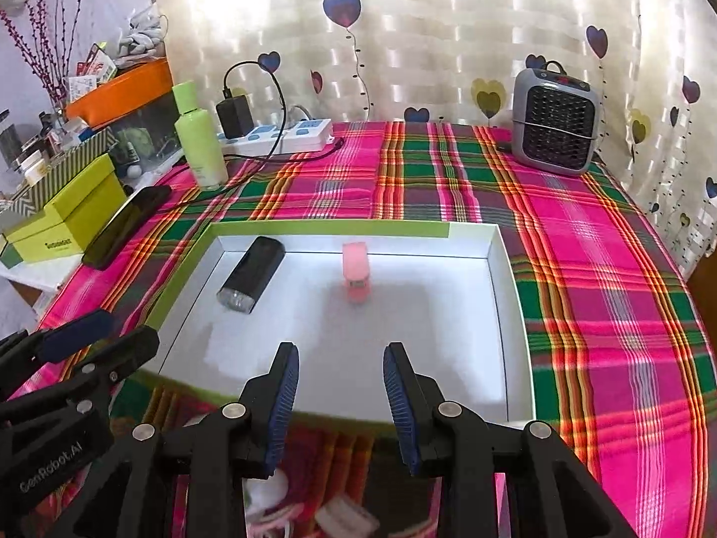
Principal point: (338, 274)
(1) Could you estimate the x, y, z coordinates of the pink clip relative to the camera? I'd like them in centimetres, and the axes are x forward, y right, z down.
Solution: (20.7, 1.2, -0.2)
